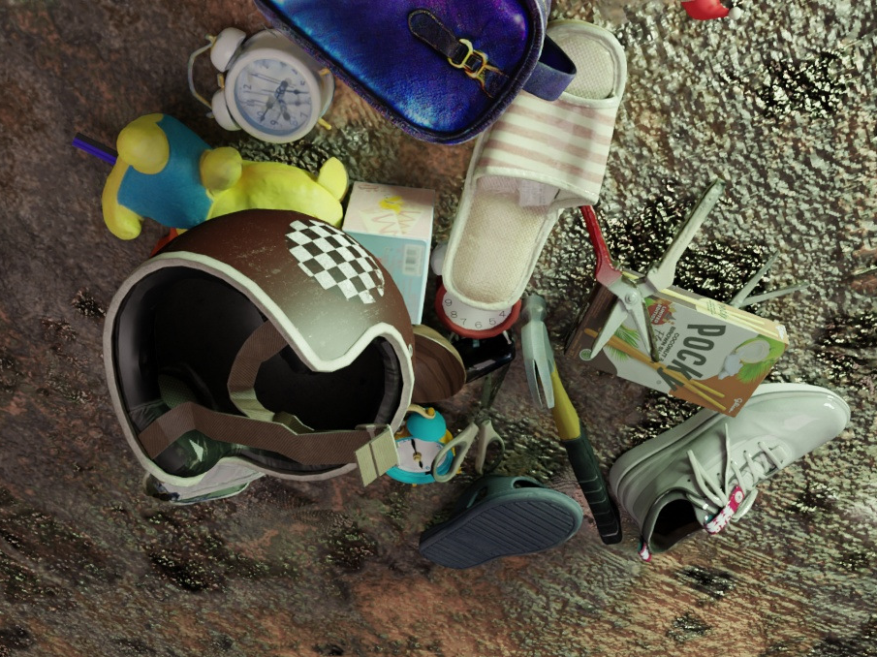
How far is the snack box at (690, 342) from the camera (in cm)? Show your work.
Opposite edges: (585, 308), (768, 373)
Actual size across the line of sight ~ 19.2 cm
Size in the image = sqrt((768 - 585)**2 + (373 - 308)**2) = 194 px
Focal length ~ 890 px
Distance = focal length * actual size / size in the image = 890 * 19.2 / 194 = 88.1 cm
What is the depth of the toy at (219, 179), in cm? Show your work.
Opposite edges: (101, 194), (348, 179)
Actual size across the line of sight ~ 21.6 cm
Size in the image = sqrt((348 - 101)**2 + (194 - 179)**2) = 247 px
Distance = focal length * actual size / size in the image = 890 * 21.6 / 247 = 77.8 cm
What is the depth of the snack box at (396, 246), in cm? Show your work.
Opposite edges: (413, 188), (413, 324)
Actual size across the line of sight ~ 12.5 cm
Size in the image = 324 - 188 = 136 px
Distance = focal length * actual size / size in the image = 890 * 12.5 / 136 = 81.8 cm
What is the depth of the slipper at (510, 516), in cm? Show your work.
Opposite edges: (418, 545), (581, 507)
Actual size across the line of sight ~ 19.5 cm
Size in the image = sqrt((581 - 418)**2 + (545 - 507)**2) = 167 px
Distance = focal length * actual size / size in the image = 890 * 19.5 / 167 = 103.9 cm
